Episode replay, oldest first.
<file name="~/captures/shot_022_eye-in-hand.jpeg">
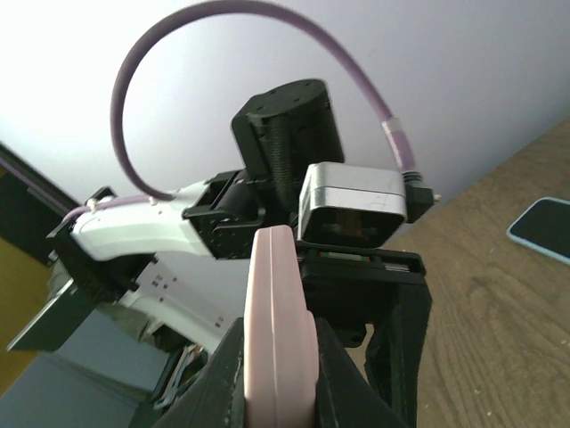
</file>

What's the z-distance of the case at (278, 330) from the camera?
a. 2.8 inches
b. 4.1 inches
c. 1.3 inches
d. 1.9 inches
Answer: a
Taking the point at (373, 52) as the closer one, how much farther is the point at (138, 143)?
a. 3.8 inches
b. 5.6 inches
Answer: a
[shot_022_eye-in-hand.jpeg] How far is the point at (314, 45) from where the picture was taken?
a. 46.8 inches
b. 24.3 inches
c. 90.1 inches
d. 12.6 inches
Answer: b
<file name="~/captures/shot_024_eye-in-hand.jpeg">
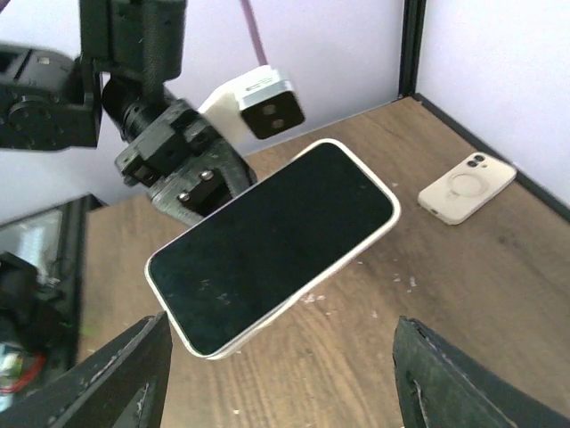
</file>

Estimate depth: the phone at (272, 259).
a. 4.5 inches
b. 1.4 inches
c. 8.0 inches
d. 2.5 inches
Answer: c
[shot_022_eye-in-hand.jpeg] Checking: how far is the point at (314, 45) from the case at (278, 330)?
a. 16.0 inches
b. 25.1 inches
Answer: b
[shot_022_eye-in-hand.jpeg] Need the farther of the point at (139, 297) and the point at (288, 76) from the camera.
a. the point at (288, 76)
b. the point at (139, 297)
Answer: a
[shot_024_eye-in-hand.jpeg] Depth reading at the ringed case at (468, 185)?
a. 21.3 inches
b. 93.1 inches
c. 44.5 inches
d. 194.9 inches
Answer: a
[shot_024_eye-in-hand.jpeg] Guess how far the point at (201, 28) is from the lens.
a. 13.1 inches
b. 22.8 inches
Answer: b
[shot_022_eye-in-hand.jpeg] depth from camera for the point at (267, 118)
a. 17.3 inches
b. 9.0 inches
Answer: b
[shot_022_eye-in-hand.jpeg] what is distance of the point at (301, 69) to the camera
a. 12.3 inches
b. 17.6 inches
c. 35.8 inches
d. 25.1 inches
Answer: d
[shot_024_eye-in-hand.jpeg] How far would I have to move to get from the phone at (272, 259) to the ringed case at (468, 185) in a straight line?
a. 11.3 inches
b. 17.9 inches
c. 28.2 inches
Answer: b
